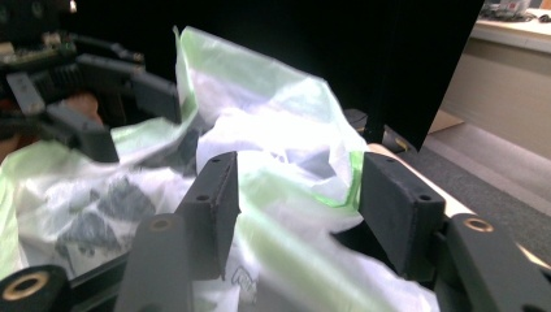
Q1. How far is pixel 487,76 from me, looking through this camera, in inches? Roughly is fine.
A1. That's 55 inches.

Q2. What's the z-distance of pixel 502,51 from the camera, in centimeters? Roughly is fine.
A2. The camera is 130 centimeters from pixel 502,51.

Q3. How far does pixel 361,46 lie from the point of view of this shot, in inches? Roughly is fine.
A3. 61 inches from the camera.

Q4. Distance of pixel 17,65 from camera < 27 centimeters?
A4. Yes

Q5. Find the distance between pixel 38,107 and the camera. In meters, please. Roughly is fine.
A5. Looks like 0.16 meters.

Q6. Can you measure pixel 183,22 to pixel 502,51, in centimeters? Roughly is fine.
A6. My estimate is 143 centimeters.

